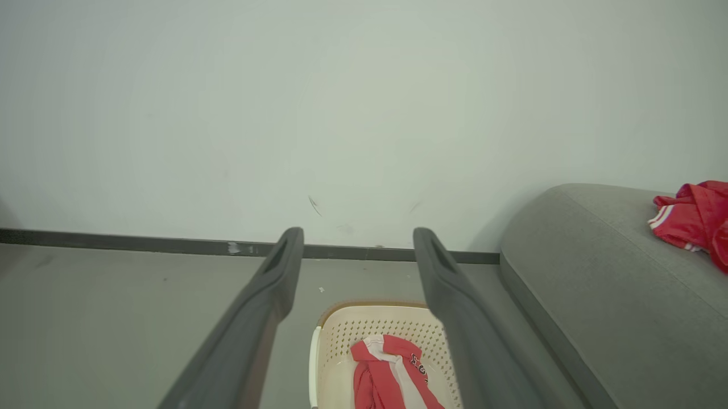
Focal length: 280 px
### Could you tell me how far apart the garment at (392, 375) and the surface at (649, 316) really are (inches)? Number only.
17.0

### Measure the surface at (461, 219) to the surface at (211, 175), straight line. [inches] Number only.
25.3

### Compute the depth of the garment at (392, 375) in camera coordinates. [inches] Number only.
19.9

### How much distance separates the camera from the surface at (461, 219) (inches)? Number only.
30.8

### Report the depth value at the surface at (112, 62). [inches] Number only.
18.6

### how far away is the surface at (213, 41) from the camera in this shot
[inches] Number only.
18.8

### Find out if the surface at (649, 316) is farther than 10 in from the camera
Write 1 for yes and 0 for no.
1

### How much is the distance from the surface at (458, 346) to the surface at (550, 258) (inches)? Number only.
26.5

